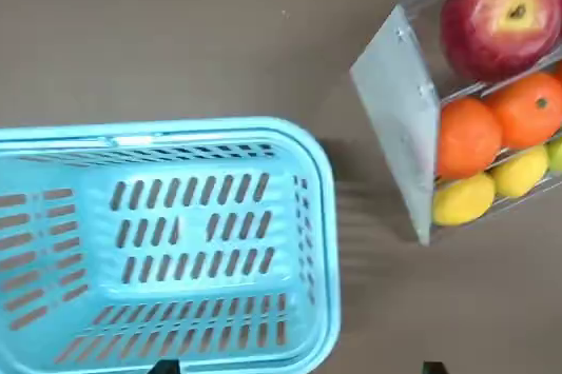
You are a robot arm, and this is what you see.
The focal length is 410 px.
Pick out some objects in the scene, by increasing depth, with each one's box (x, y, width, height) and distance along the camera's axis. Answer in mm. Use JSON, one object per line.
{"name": "orange fruit", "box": [437, 97, 65, 82], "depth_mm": 367}
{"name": "yellow lemon", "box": [433, 173, 62, 52], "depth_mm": 476}
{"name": "yellow lemon", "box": [490, 145, 58, 53], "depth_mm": 488}

